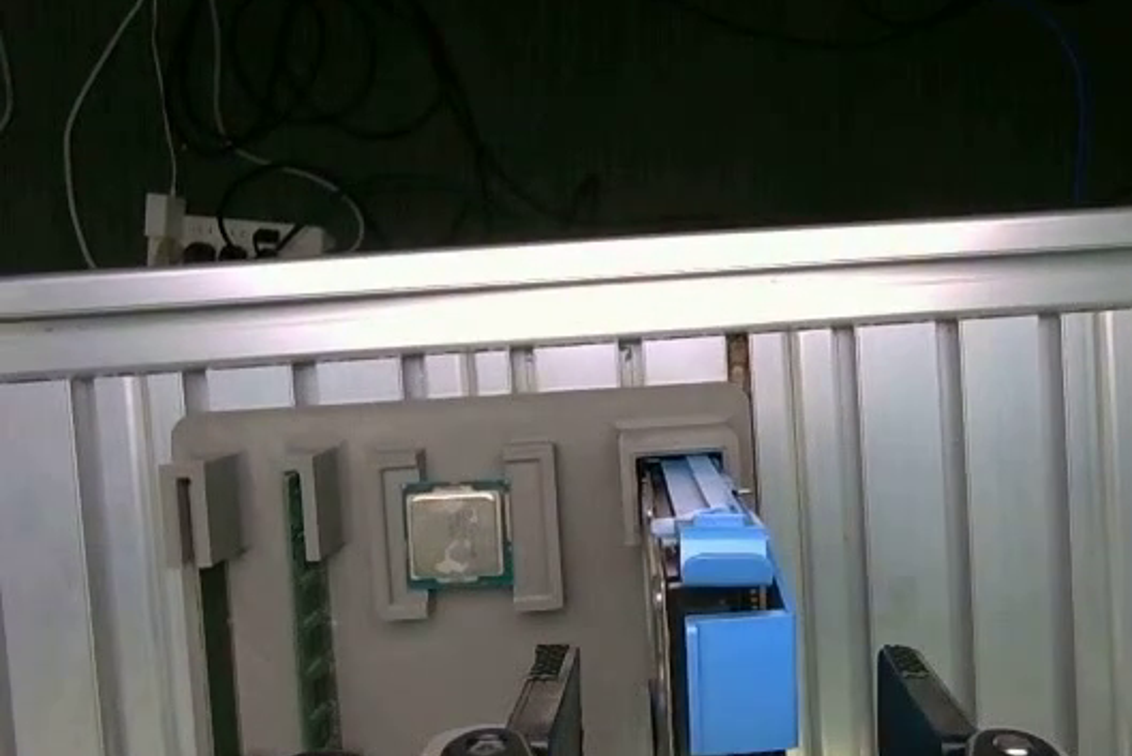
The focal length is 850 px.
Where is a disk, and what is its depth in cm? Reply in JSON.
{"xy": [722, 596], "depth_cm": 16.0}
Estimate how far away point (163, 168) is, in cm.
112.8
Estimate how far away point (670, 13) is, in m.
1.138
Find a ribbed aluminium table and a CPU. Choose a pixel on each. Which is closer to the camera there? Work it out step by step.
Ribbed aluminium table: at (1071, 465), depth ≈ 32.4 cm
CPU: at (459, 534), depth ≈ 29.3 cm
Compare the depths: 29.3 < 32.4
Closer: CPU
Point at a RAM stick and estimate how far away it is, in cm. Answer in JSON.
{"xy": [313, 615], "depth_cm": 28.7}
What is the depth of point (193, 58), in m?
1.125
